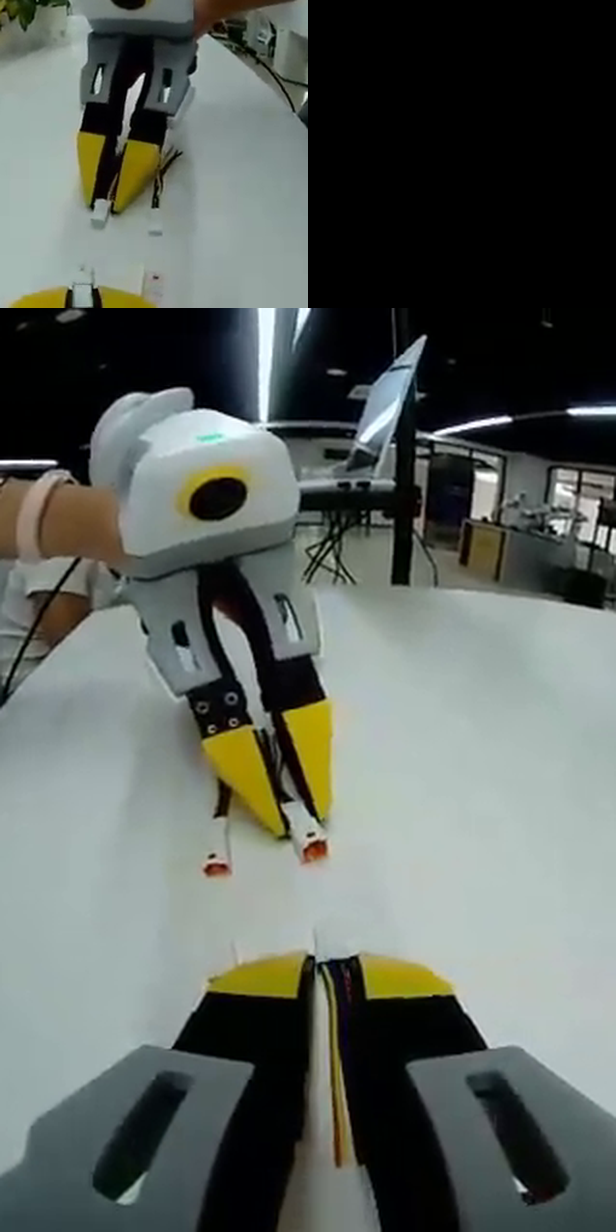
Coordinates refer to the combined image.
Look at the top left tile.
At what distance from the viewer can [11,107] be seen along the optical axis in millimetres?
298

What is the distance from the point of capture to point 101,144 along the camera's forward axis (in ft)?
0.567

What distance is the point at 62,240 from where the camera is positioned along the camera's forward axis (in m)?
0.142

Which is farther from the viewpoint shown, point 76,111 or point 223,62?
point 223,62

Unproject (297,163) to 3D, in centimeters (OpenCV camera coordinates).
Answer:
(14.9, 0.7, 23.1)

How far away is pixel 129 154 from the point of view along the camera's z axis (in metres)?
0.172

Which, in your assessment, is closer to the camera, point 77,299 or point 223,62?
point 77,299

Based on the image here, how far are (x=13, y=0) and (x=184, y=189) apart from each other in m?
0.595

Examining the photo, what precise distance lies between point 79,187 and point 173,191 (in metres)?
0.070

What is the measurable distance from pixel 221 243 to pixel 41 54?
1.939ft

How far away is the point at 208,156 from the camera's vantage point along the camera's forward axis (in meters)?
0.228

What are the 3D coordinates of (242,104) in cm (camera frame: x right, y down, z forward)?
(12.5, -6.8, 33.6)

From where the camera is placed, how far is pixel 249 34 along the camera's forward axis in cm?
409.2

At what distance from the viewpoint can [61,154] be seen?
0.217 metres

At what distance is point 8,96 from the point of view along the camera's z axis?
33.3 cm

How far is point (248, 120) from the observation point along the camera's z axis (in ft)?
0.975

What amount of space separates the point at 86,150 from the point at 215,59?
459mm

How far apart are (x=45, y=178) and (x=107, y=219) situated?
0.068 metres

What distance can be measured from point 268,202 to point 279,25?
423.6 centimetres

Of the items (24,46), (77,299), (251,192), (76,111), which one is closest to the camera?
(77,299)

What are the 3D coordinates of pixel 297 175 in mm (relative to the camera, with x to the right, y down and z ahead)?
(139, 18, 215)

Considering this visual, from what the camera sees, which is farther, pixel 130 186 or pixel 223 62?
pixel 223 62

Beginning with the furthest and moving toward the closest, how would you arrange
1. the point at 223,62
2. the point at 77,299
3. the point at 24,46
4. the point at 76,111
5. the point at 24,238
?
the point at 24,46 → the point at 223,62 → the point at 76,111 → the point at 24,238 → the point at 77,299
